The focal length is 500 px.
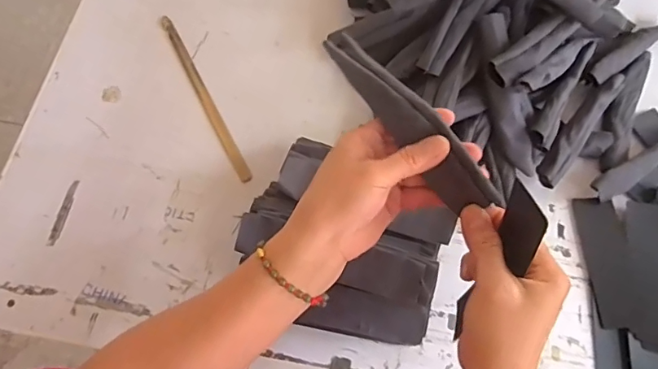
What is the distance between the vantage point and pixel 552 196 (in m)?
0.605

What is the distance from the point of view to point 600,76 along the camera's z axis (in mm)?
627

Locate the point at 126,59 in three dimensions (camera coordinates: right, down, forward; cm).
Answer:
(-26.8, -16.5, 66.0)

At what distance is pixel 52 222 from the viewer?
58.2 cm

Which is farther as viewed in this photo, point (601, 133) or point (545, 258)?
point (601, 133)

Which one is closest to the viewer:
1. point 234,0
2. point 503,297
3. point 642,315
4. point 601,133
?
point 503,297

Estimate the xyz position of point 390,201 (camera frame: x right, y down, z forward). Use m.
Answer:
(0.048, 0.013, 0.392)

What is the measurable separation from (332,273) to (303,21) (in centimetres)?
44.2

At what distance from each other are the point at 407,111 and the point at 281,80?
12.94 inches

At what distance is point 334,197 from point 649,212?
0.440 m

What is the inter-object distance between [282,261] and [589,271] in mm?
396

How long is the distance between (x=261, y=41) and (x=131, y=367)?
0.470m

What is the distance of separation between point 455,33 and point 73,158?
18.78 inches

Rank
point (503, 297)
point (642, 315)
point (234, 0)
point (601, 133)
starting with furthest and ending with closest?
point (234, 0), point (601, 133), point (642, 315), point (503, 297)

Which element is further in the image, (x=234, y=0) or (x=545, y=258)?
(x=234, y=0)

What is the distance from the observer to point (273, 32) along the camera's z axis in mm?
691

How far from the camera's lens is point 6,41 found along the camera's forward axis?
1.779 m

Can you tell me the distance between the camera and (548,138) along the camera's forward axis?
0.567 m

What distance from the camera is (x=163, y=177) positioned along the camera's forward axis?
61.1 centimetres

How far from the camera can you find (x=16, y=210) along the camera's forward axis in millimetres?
584

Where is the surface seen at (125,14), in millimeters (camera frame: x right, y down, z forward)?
(-279, -233, 681)

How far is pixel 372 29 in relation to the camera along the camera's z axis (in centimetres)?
62.6
